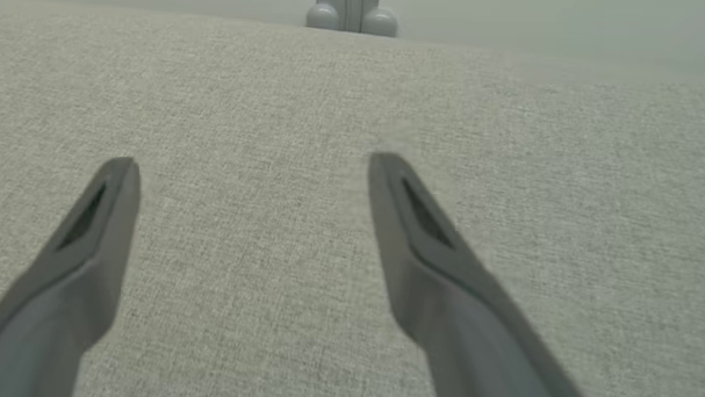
farther of the surface at (455, 282) and the surface at (80, 100): The surface at (80, 100)
the surface at (372, 362) depth: 21 centimeters
farther one between the surface at (686, 30) and the surface at (295, 45): The surface at (686, 30)
sensor-to-surface at (691, 229) distance: 27 centimeters
range to the surface at (642, 49): 65 centimeters
